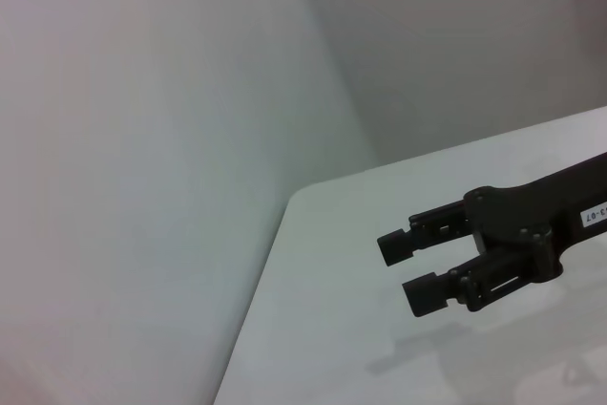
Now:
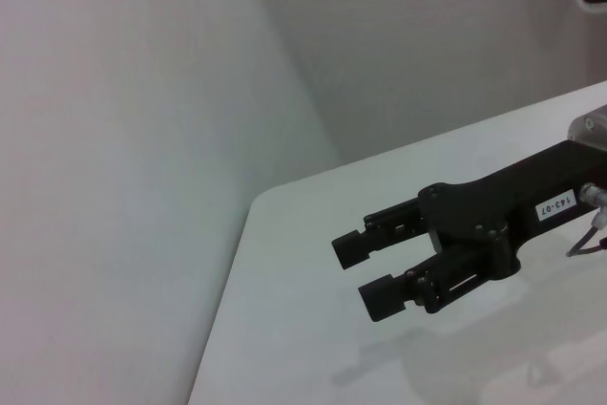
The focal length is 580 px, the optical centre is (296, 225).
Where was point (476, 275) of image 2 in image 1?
[518, 277]
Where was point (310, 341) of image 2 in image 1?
[345, 334]
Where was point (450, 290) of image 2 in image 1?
[491, 291]
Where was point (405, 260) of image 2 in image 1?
[442, 260]
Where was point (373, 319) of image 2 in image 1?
[415, 314]
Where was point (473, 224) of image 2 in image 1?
[518, 228]
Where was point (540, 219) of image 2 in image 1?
[585, 225]
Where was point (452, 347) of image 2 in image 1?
[487, 347]
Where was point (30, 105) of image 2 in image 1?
[92, 94]
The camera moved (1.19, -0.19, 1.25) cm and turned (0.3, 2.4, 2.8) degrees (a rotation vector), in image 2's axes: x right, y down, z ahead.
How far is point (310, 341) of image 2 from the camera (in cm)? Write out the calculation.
Match in image 1: (345, 334)
Lens distortion: small
With the camera's turn undone = (345, 334) rotated by (-0.3, -2.4, -2.8) degrees = (326, 335)
Shift in x = 326 - 310 = 16 px
Pixels from centre = 326 - 296 = 30 px
Depth = (focal length · move right - pixels from centre · move ahead) / shift = (580 · 1.19 - 30 · 1.25) / 16 = (690.2 - 37.5) / 16 = 652.7 / 16 = 40.8 cm
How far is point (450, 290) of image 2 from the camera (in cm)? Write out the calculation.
Match in image 1: (491, 291)
Lens distortion: small
With the camera's turn undone = (491, 291) rotated by (-0.3, -2.4, -2.8) degrees = (467, 284)
Shift in x = 467 - 450 = 17 px
Pixels from centre = 467 - 296 = 171 px
Depth = (focal length · move right - pixels from centre · move ahead) / shift = (580 · 1.19 - 171 · 1.25) / 17 = (690.2 - 213.75) / 17 = 476.45 / 17 = 28.0 cm
